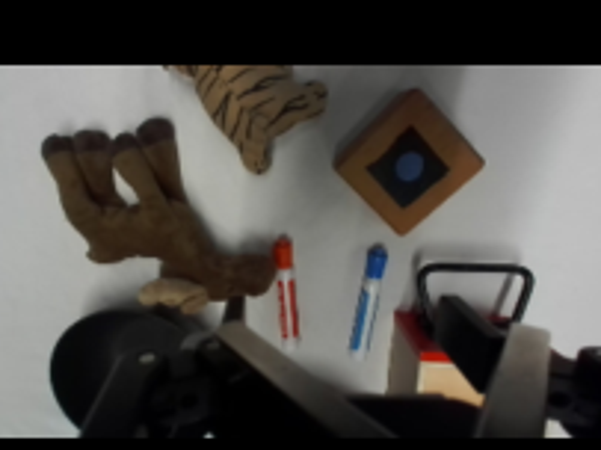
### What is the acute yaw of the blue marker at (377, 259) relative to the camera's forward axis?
6°

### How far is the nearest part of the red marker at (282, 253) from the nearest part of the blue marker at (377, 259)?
5.8 cm

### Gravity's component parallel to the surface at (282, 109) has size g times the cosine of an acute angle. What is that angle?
51°

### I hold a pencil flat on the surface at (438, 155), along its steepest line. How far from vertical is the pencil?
88°

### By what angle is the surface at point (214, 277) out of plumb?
83°

